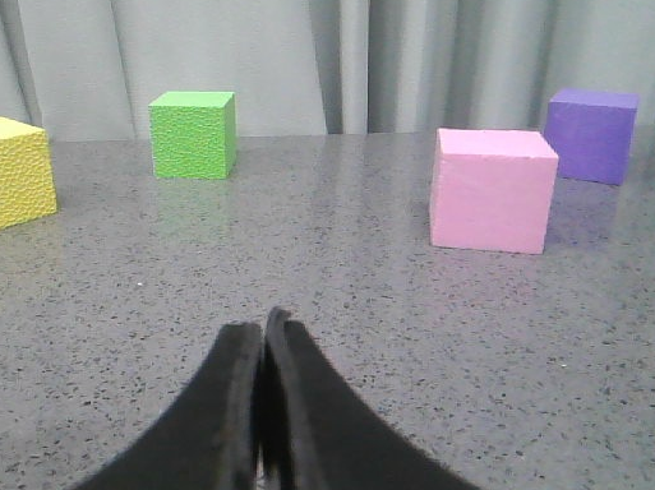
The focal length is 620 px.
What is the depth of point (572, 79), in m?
0.671
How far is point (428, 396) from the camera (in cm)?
25.0
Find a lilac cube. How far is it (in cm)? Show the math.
Position in the image: (590, 124)
Opposite edges: (581, 179), (595, 91)
Span in the image = √((595 - 581)² + (179 - 91)²) = 89 px
Physical span ≈ 7.3 cm
Distance from the camera = focal length × physical span / span in the image = 620 × 7.3 / 89 = 50.9 cm
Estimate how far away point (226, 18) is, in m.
0.603
